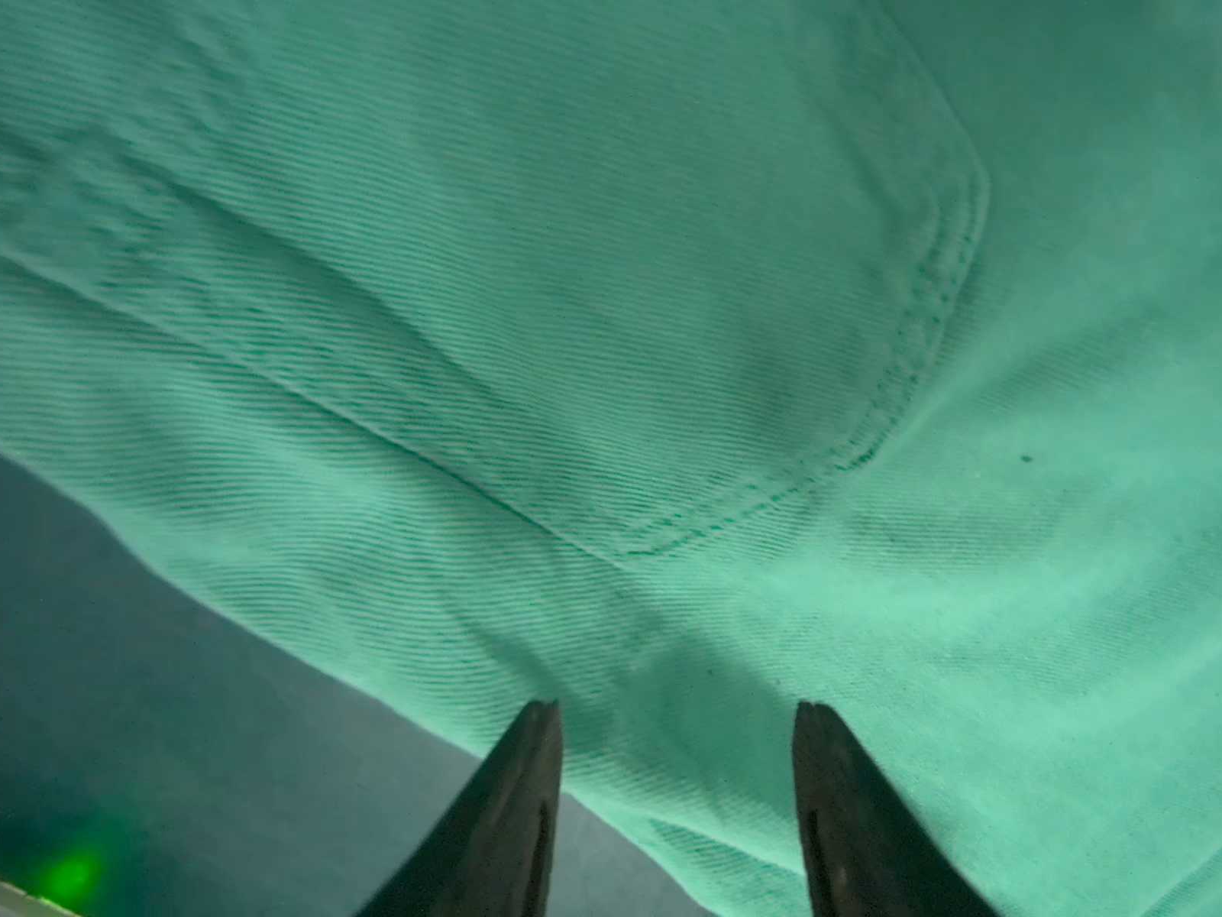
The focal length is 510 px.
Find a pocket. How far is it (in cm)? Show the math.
Position in the image: (593, 243)
Edges: (101, 279), (962, 279)
Size in pixels = 962 - 101 = 861 px
Actual size ≈ 16.8 cm
Distance from the camera = focal length × actual size / size in pixels = 510 × 16.8 / 861 = 10.0 cm
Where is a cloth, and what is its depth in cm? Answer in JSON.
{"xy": [669, 364], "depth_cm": 11.3}
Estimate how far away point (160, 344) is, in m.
0.097
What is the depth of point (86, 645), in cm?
12.9
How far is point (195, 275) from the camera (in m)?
0.094
